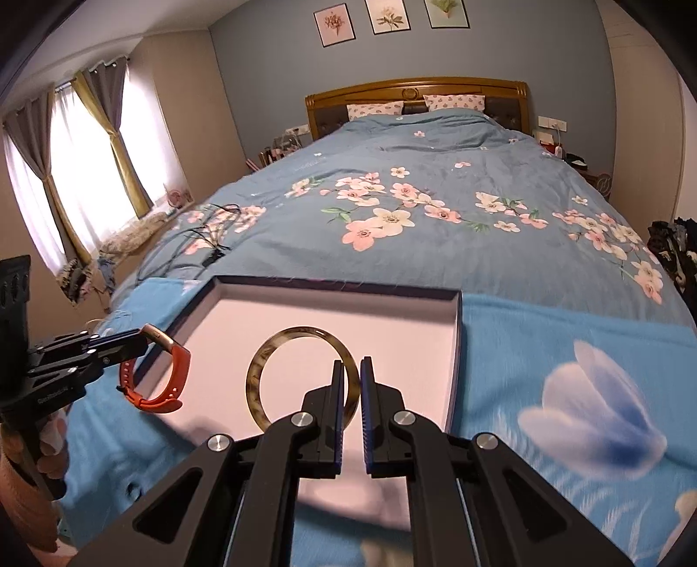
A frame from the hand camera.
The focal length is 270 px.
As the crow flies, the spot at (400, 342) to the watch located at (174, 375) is 17.6 cm.
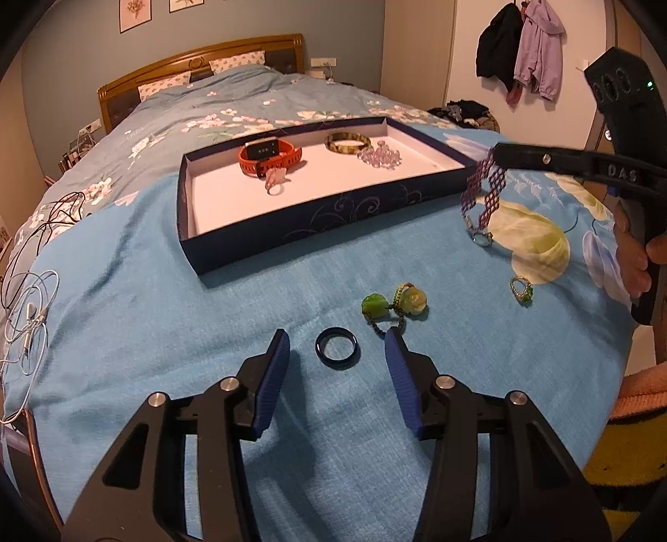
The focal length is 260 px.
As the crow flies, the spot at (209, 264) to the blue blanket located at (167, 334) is 5.6 cm.
